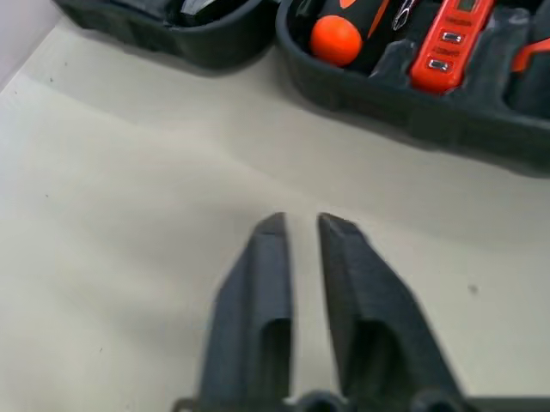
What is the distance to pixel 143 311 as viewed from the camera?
0.126 metres

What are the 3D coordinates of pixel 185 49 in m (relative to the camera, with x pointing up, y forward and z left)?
(0.070, 0.148, 0.039)

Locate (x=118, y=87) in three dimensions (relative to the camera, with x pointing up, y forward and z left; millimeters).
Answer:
(61, 170, 78)

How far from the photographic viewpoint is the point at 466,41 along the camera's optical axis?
0.122m

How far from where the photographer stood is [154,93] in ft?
0.538

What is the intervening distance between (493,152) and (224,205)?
0.329ft

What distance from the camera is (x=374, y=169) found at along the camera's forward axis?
130 mm

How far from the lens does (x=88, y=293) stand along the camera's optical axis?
133mm

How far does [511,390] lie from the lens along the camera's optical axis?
0.097m

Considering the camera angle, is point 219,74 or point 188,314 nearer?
point 188,314

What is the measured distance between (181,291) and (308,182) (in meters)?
0.063

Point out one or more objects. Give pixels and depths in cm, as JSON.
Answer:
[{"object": "case wall", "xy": [412, 120], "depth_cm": 12.0}]

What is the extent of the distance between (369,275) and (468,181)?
0.251 ft

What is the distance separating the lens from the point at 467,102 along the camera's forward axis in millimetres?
109

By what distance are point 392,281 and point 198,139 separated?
10.9 cm

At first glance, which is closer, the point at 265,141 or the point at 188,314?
the point at 188,314

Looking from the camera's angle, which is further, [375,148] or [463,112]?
[375,148]

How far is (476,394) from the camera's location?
3.87 inches
